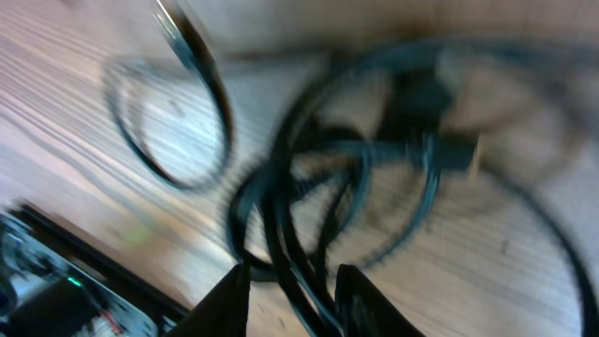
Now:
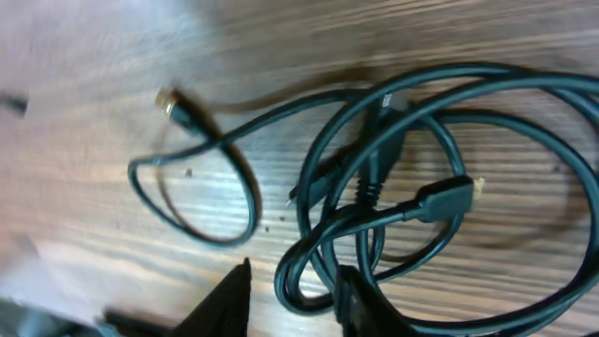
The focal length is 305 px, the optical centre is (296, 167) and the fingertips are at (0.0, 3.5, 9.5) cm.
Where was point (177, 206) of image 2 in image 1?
[145, 132]
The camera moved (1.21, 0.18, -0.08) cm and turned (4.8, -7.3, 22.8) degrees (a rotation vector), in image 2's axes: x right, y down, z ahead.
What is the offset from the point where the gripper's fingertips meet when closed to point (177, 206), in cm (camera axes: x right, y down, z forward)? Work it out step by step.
In image 1: (145, 132)
Lens distortion: small
Corrected for the turn = (145, 132) rotated by (-4.8, 7.3, -22.8) degrees = (193, 209)
Parallax in x = 193 − 177 = 16 px
Pixels from centre = 193 − 296 = -103 px
Depth = (focal length × move right − pixels from centre × move ahead) ÷ parallax = (305 × 1.21 − (-103) × (-0.08)) ÷ 16 = (369.05 − 8.24) ÷ 16 = 360.81 ÷ 16 = 22.6 cm
Right of the camera = (x − centre x) × depth ÷ focal length = (177 − 296) × 22.6 ÷ 305 = -8.8 cm
Down from the camera = (y − centre y) × depth ÷ focal length = (206 − 167) × 22.6 ÷ 305 = 2.9 cm
From the fingertips = (right, down, depth) − fingertips = (-8.8, 2.9, 22.6) − (0.0, 3.5, 9.5) = (-8.8, -0.6, 13.1) cm
Between the fingers? no
